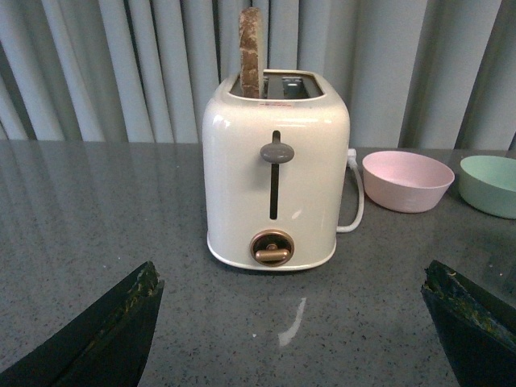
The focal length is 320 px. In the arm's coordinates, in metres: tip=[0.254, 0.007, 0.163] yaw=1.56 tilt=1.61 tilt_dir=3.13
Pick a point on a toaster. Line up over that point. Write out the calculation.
Toaster: pixel (275, 149)
Where the gripper would land: below the picture
Error right in the picture ≈ 0.004 m
Error up in the picture ≈ 0.137 m
Picture right, in the arm's axes = (cos(yaw), sin(yaw)) = (cos(1.56), sin(1.56)) = (0.011, 1.000)
Picture up, in the arm's axes = (-sin(yaw), cos(yaw)) = (-1.000, 0.011)
Move = error right × picture right + error up × picture up = 0.004 × (0.011, 1.000) + 0.137 × (-1.000, 0.011) = (-0.137, 0.006) m
New position = tip + move = (0.254, 0.007) + (-0.137, 0.006) = (0.117, 0.013) m
Distance to move = √((-0.137)² + 0.006²) = 0.137 m
Lined up before the move (within 0.02 m)? 0.137 ≥ 0.02, so no
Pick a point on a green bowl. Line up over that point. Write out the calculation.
Green bowl: pixel (482, 193)
Where the gripper would land: below the picture
Error right in the picture ≈ 0.287 m
Error up in the picture ≈ 0.288 m
Picture right, in the arm's axes = (cos(yaw), sin(yaw)) = (cos(1.56), sin(1.56)) = (0.011, 1.000)
Picture up, in the arm's axes = (-sin(yaw), cos(yaw)) = (-1.000, 0.011)
Move = error right × picture right + error up × picture up = 0.287 × (0.011, 1.000) + 0.288 × (-1.000, 0.011) = (-0.285, 0.290) m
New position = tip + move = (0.254, 0.007) + (-0.285, 0.290) = (-0.031, 0.297) m
Distance to move = √((-0.285)² + 0.290²) = 0.407 m
Lined up before the move (within 0.02 m)? 0.407 ≥ 0.02, so no
